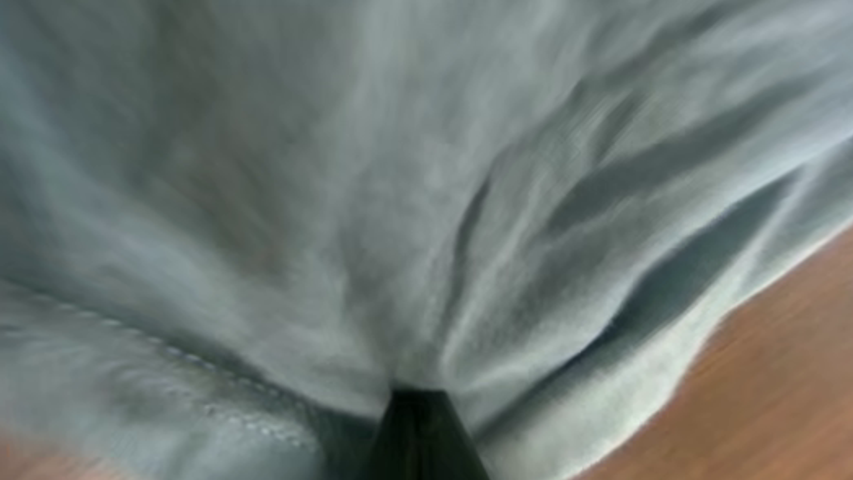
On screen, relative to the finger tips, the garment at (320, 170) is higher.
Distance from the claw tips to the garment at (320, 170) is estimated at 4.8 cm.
